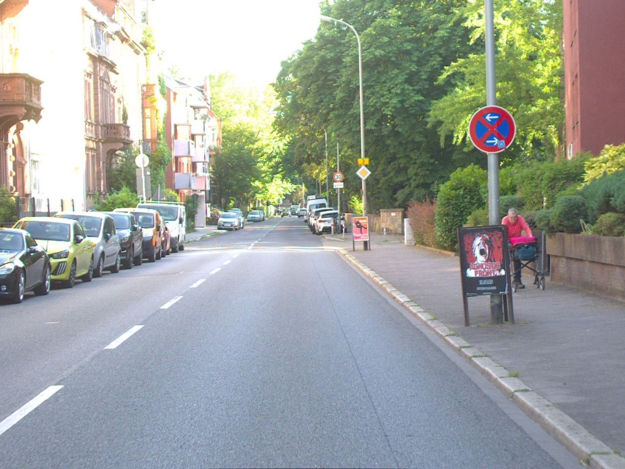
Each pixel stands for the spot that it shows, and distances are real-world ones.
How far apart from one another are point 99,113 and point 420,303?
159ft

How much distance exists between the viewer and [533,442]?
9.00 metres

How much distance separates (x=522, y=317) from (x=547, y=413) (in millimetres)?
7057

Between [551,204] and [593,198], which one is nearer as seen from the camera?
[593,198]

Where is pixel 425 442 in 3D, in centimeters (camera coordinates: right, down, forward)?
(75, 138, 895)

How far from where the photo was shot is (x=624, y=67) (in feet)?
129

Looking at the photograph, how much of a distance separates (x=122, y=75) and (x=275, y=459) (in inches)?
2601

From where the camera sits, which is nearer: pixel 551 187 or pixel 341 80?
pixel 551 187

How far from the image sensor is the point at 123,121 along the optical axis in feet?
245

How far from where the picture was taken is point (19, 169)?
46.7m

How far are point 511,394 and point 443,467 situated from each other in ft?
11.1

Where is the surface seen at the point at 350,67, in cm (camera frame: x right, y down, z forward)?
(213, -923, 7446)

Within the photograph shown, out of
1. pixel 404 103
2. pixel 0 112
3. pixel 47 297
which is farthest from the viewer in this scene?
pixel 404 103

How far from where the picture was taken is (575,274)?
77.9 feet

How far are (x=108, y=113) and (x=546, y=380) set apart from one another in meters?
60.1

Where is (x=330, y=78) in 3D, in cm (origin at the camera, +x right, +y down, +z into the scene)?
(104, -878, 7609)

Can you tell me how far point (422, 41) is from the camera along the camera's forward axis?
74.0m

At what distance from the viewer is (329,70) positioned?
76166 millimetres

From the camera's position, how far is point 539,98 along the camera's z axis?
57.6 meters

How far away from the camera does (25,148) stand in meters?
50.7

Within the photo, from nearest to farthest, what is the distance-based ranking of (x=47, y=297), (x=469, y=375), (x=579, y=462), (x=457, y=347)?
(x=579, y=462), (x=469, y=375), (x=457, y=347), (x=47, y=297)

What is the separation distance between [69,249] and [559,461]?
20661mm
